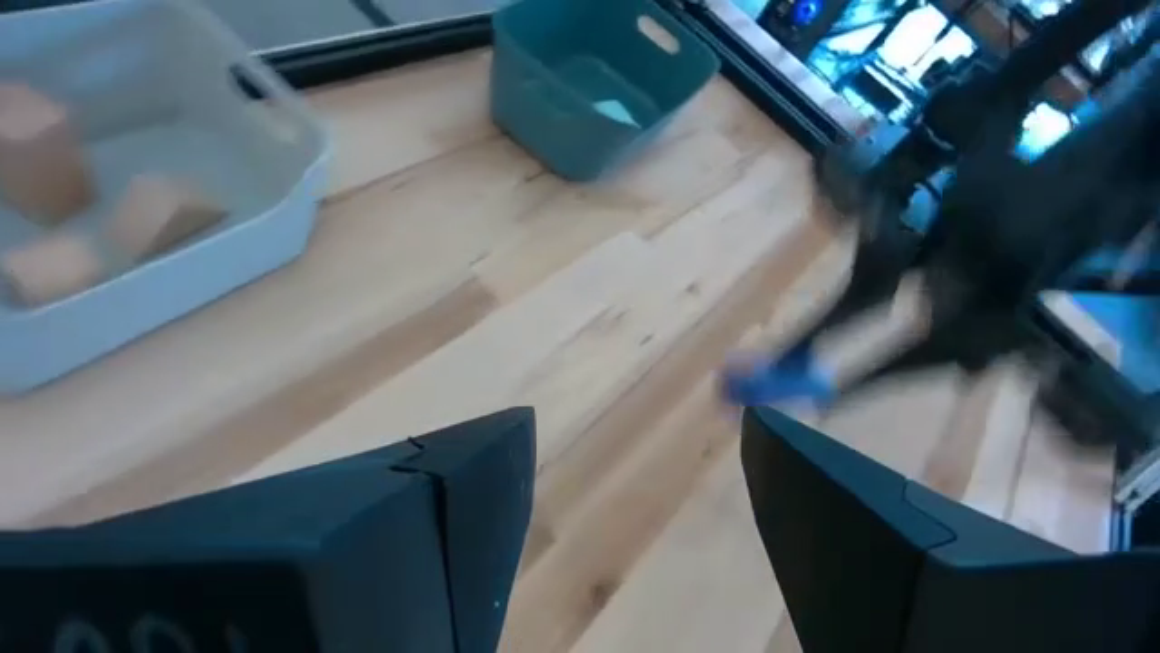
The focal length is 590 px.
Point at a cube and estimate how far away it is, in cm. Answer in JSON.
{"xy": [46, 184], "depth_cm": 29.2}
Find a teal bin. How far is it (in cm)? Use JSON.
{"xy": [602, 64], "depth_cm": 59.8}
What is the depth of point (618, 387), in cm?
40.3
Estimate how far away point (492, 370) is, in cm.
37.0
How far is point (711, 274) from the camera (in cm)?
50.4
